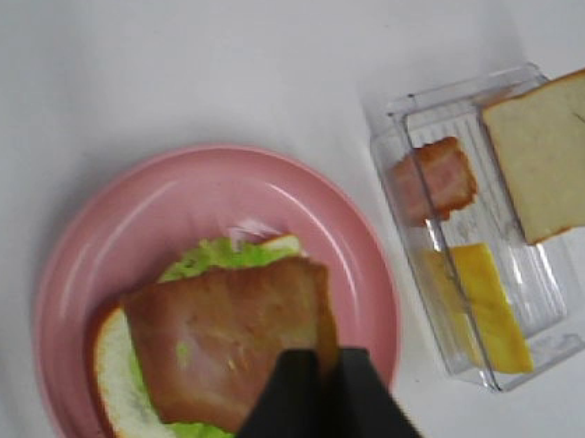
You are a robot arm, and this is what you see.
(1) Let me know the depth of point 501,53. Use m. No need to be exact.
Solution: about 0.53 m
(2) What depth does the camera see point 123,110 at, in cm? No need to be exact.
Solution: about 40 cm
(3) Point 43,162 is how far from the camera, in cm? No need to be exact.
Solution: about 38 cm
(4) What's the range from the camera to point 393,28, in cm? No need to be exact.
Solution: about 49 cm
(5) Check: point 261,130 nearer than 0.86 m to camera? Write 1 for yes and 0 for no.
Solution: 1
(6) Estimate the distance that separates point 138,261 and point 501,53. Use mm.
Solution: about 326 mm
